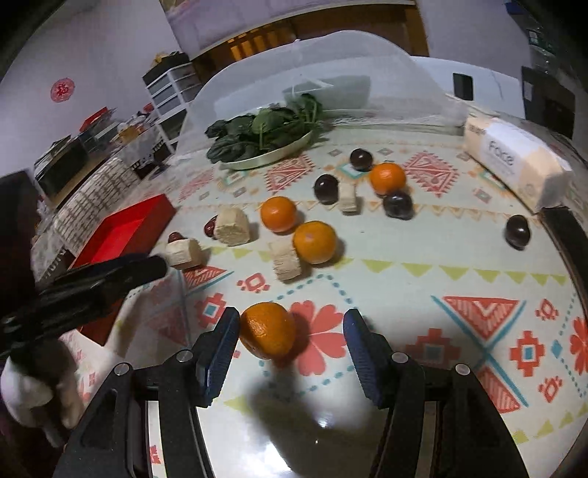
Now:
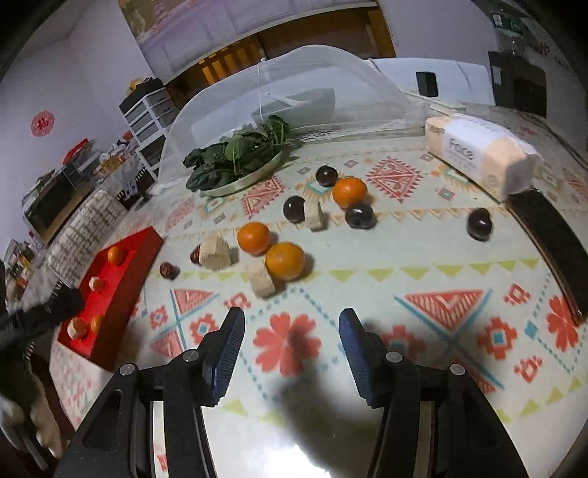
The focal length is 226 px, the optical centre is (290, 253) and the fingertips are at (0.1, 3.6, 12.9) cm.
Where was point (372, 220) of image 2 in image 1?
[410, 211]
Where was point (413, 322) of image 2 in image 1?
[450, 326]
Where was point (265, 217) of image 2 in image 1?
[291, 195]
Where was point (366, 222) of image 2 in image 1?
[405, 212]
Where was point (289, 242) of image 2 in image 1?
[321, 221]
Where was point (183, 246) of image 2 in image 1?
[196, 217]
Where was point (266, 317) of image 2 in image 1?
[286, 303]
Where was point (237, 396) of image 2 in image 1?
[243, 392]
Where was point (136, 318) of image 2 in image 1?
[137, 290]
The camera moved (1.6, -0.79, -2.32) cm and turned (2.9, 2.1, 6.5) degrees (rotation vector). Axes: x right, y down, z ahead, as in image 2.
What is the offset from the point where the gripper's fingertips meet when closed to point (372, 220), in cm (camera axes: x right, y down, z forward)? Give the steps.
Same point in image 1: (410, 211)
Lens distortion: too large to triangulate
Depth ≈ 20.1 cm
Right of the camera ≈ 7.6 cm
Down from the camera ≈ -3.1 cm
Offset = (right, down, depth) - fingertips = (7.6, -3.1, 20.1) - (0.1, 3.6, 12.9) = (7.5, -6.7, 7.2) cm
Would closing now pinch that exact spot? no
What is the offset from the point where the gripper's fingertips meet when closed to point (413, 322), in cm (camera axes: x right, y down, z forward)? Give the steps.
Same point in image 1: (450, 326)
Lens distortion: too large to triangulate
Depth ≈ 13.7 cm
Right of the camera ≈ 8.7 cm
Down from the camera ≈ 4.8 cm
Offset = (right, down, depth) - fingertips = (8.7, 4.8, 13.7) - (0.1, 3.6, 12.9) = (8.6, 1.2, 0.8) cm
Would closing now pinch that exact spot? no
